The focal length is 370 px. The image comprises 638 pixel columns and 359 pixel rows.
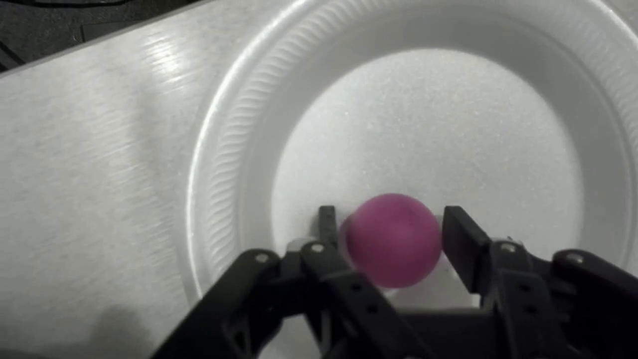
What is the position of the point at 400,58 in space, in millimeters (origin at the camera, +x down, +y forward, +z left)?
(-55, 165, -36)

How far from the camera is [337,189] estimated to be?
0.548ft

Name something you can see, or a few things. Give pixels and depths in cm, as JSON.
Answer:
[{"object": "flat white plate", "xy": [449, 119], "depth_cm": 17.0}, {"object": "purple ball", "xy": [394, 240], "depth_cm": 14.1}]

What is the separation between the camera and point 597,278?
0.11m

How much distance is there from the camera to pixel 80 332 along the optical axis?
0.17 meters

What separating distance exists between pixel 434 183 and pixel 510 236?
0.05 meters

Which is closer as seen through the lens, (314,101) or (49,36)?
(314,101)

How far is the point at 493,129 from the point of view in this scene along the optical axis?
17.3cm

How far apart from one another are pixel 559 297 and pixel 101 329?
0.18m

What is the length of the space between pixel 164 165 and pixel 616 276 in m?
0.17

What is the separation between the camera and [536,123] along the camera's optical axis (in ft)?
0.57

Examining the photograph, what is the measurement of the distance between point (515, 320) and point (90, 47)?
0.18 m

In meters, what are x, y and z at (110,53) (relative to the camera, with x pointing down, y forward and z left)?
(-0.054, 0.155, 0.089)

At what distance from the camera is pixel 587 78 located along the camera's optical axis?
163 millimetres

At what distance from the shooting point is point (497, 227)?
177 mm

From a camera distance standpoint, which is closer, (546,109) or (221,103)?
(221,103)

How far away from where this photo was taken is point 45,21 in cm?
86.2
